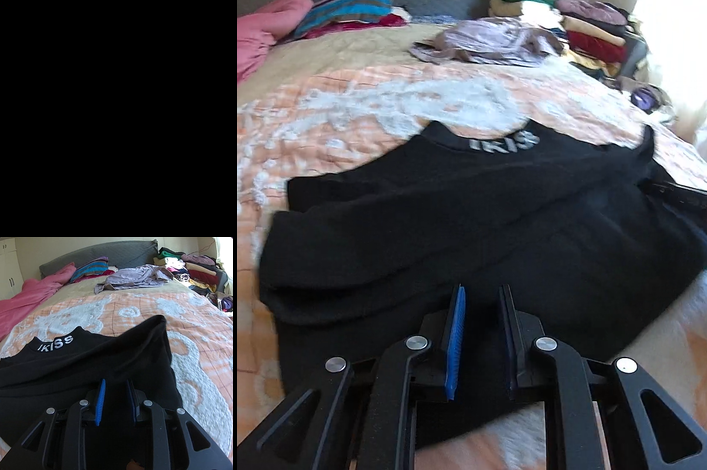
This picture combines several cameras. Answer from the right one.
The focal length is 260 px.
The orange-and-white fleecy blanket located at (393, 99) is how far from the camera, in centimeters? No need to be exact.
33 cm.
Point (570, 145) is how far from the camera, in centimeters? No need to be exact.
29 cm.
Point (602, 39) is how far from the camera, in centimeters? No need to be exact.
122 cm.
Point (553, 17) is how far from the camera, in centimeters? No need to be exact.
116 cm.
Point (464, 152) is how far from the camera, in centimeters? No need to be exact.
24 cm.
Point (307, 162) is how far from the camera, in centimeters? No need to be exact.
22 cm.
